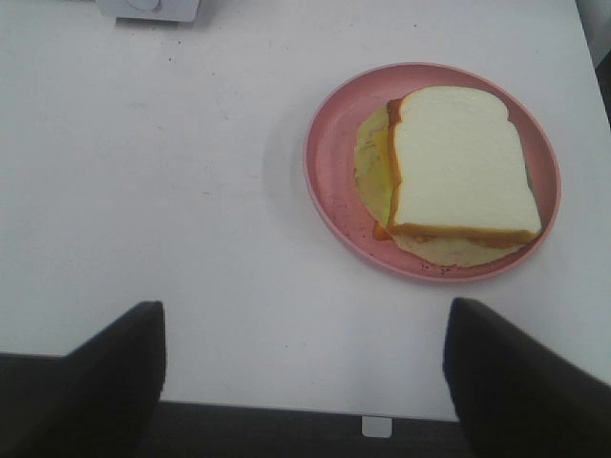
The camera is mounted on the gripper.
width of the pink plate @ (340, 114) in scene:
21cm.
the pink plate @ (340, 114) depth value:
43cm.
